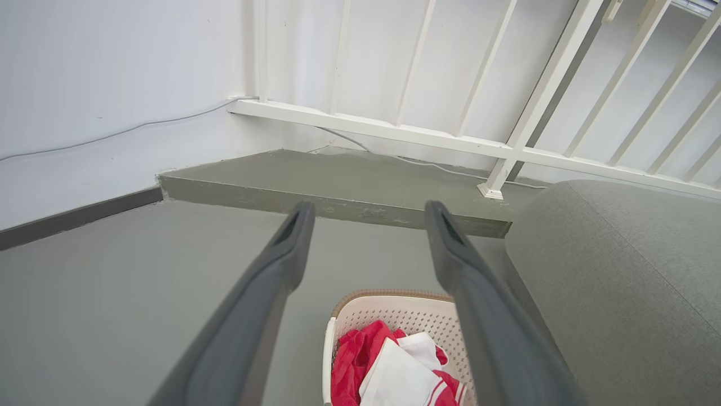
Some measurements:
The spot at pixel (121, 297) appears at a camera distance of 503 mm.
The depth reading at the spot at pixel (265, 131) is 854 mm.
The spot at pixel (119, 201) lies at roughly 648 mm from the camera.
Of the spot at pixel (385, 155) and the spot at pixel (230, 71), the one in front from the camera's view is the spot at pixel (230, 71).
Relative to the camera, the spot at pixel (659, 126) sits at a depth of 831 mm.
